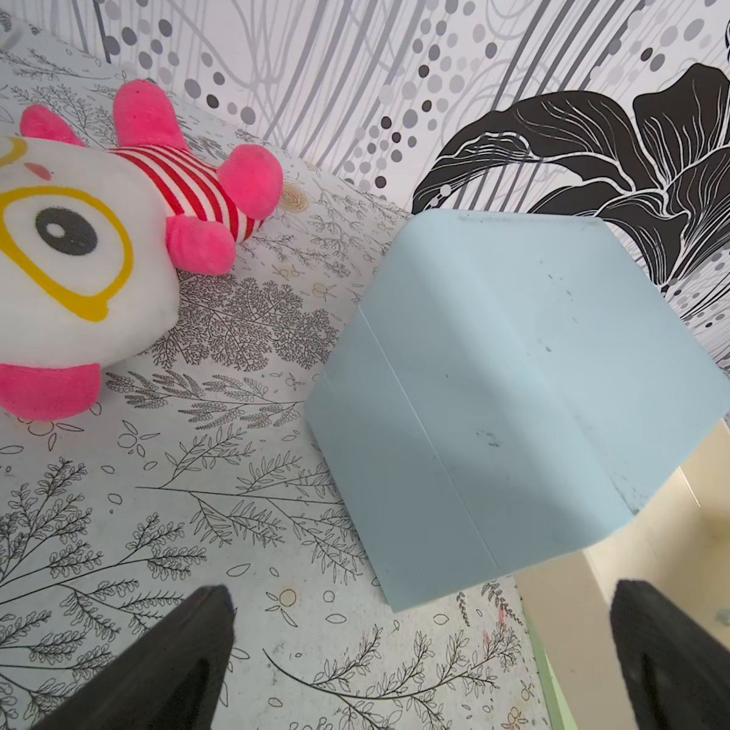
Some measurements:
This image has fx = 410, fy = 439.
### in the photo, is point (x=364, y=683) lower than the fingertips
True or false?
True.

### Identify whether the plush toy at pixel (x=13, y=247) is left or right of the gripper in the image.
My answer: left.

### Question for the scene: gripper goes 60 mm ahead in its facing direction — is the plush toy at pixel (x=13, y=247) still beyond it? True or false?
true

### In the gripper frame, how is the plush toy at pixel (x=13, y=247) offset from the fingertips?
Move 166 mm left, 53 mm up and 110 mm forward.

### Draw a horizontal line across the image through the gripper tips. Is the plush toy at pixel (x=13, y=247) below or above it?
In the image, the plush toy at pixel (x=13, y=247) is above the gripper tips.

